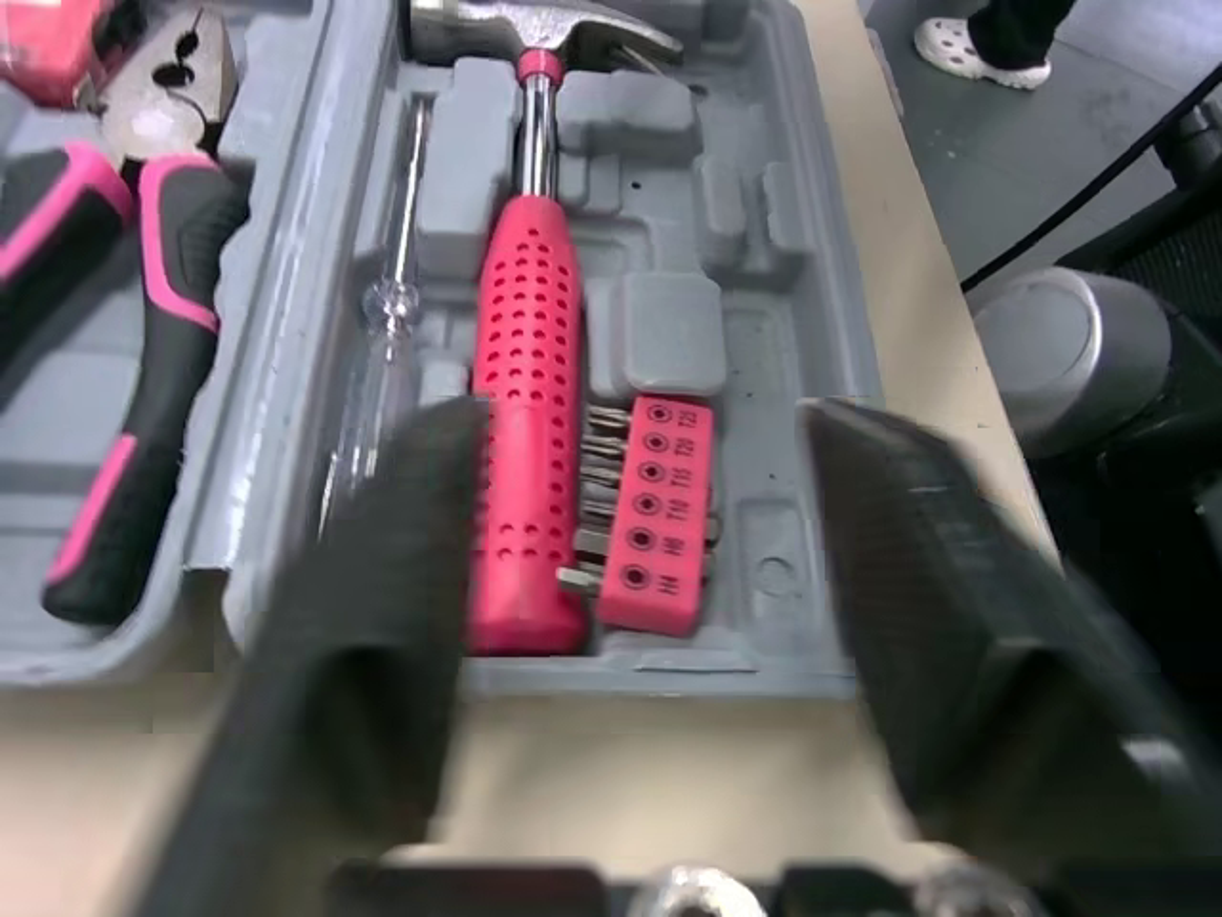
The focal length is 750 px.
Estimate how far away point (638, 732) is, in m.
0.138
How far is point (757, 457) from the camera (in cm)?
16.0
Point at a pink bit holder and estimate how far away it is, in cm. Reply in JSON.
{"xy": [650, 505], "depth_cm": 14.2}
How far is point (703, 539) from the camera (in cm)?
14.2
